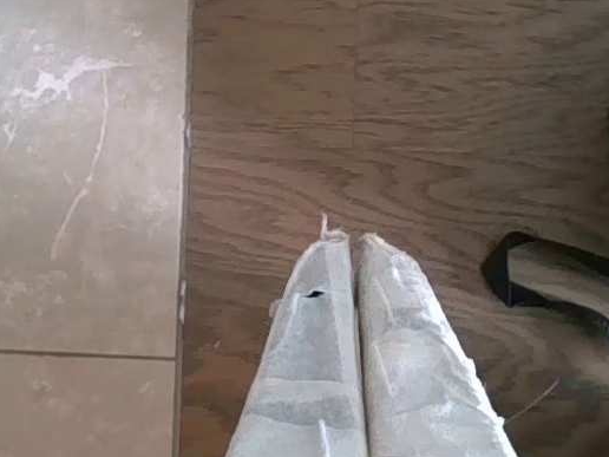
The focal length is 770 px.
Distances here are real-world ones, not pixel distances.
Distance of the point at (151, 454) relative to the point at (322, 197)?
24.1 cm

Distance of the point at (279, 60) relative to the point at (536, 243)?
24.6 cm

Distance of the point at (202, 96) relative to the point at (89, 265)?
15.9 cm

